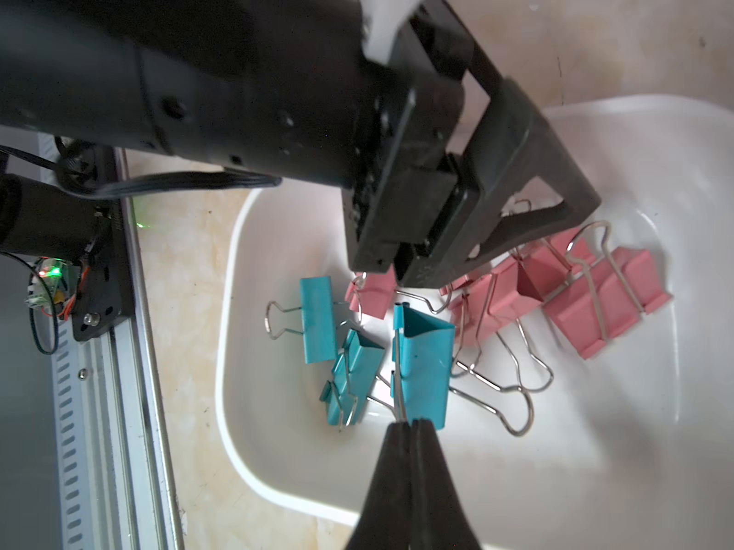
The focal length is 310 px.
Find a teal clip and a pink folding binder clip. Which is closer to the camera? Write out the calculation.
Teal clip: at (356, 367), depth ≈ 18.7 cm
Pink folding binder clip: at (595, 310), depth ≈ 15.2 cm
Comparison: 15.2 < 18.7
Closer: pink folding binder clip
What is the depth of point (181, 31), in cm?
7.3
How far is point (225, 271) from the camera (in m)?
0.263
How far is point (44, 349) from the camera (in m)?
0.316
